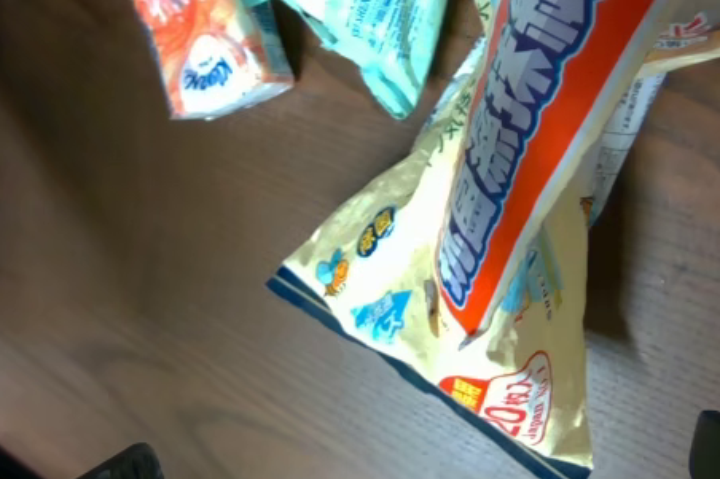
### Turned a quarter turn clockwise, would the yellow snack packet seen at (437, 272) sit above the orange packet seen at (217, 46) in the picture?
No.

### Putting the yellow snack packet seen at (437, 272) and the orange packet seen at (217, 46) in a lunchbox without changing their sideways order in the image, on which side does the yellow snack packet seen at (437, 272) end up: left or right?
Right.

